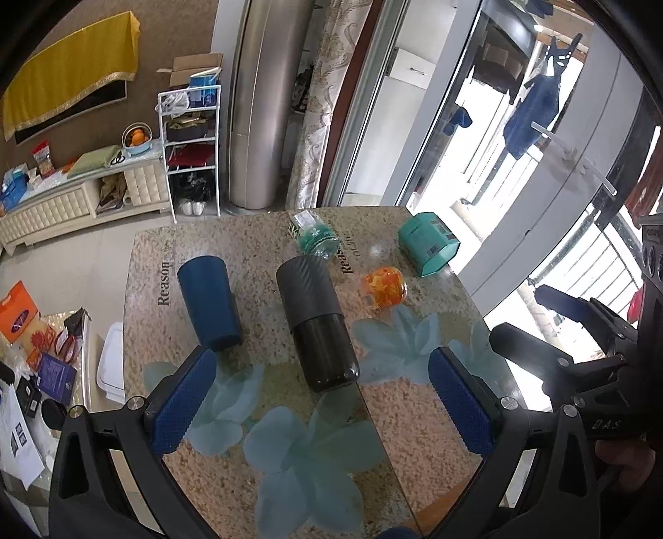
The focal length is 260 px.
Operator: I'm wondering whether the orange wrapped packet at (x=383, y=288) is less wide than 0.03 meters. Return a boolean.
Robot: False
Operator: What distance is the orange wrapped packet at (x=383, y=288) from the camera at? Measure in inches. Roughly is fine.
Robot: Close to 15 inches.
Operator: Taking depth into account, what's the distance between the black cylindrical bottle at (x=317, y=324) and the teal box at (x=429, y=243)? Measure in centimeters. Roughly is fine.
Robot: 27 centimeters
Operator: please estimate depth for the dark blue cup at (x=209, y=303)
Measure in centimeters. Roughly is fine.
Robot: About 29 centimeters from the camera.
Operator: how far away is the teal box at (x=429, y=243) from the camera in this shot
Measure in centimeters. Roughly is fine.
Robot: Its depth is about 43 centimeters.
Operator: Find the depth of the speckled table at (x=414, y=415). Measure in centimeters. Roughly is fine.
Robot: Estimated at 31 centimeters.
